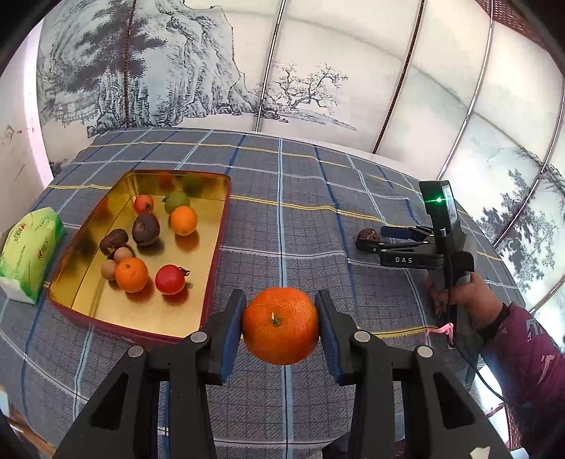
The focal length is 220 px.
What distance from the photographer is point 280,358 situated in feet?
0.28

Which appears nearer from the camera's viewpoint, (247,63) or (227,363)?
(227,363)

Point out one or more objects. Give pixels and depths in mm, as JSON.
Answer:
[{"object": "mandarin", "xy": [281, 330], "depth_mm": 86}, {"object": "toffee tin", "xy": [212, 282], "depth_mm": 177}]

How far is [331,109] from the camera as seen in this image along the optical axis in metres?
0.68

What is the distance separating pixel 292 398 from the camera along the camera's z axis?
0.16m

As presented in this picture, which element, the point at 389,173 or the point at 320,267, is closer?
the point at 320,267

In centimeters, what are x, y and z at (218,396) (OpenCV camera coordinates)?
(-5.4, 13.5, 14.6)

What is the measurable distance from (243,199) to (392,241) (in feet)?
0.84

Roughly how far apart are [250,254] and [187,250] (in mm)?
79

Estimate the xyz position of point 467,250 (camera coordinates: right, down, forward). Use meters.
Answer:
(0.220, 0.013, 0.188)

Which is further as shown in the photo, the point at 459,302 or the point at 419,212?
the point at 419,212

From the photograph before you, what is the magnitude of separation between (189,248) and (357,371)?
0.24m

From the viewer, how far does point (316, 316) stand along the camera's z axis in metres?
0.10

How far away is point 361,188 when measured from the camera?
18.34 inches

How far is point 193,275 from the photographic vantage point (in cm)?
22.8

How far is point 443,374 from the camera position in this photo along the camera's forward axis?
4.6 cm

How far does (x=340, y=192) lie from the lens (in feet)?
1.38

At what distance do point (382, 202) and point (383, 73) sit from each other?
0.57m
